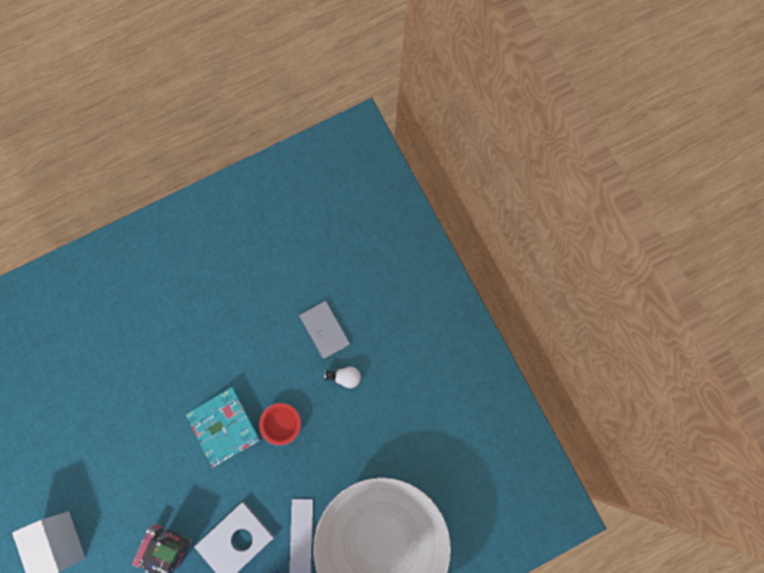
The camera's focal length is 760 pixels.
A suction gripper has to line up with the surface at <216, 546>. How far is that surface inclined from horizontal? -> 0 deg.
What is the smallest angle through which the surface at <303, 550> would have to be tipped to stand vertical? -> 90 deg.
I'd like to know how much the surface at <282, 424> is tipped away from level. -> 0 deg.
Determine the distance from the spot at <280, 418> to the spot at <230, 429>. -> 7 cm.
